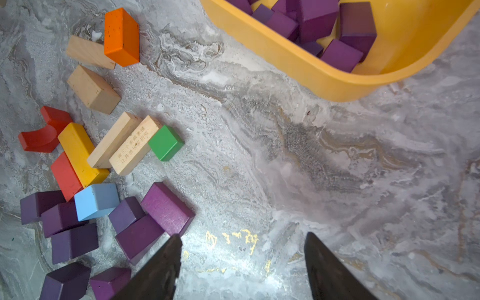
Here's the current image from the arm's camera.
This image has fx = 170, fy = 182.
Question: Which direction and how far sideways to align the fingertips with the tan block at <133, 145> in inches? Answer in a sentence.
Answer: The side offset from the fingertips to the tan block at <133, 145> works out to 5.2 in left.

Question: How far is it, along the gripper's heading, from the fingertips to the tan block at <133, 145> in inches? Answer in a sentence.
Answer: In the pointing direction, the distance still to close between the jaws and the tan block at <133, 145> is 4.9 in.

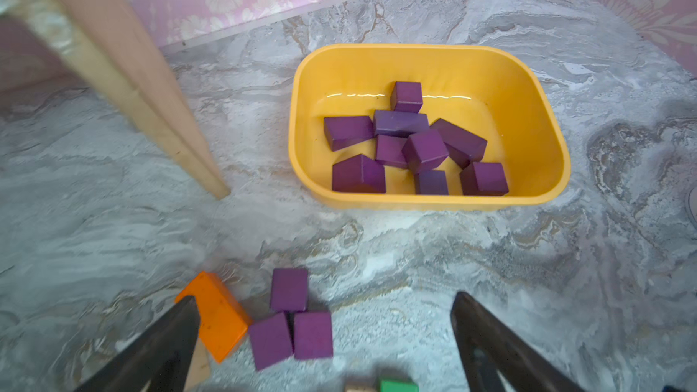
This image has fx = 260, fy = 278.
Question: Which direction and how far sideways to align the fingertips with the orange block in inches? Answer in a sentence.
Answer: The side offset from the fingertips to the orange block works out to 3.4 in left.

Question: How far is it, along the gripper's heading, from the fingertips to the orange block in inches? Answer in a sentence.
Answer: In the pointing direction, the distance still to close between the jaws and the orange block is 2.6 in.

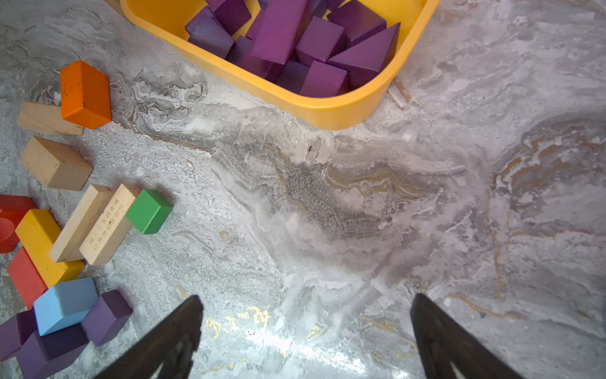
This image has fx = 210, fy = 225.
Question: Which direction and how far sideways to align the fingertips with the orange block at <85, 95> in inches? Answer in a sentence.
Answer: The side offset from the fingertips to the orange block at <85, 95> works out to 9.2 in left.

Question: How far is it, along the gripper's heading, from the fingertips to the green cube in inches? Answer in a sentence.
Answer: In the pointing direction, the distance still to close between the jaws and the green cube is 4.1 in.

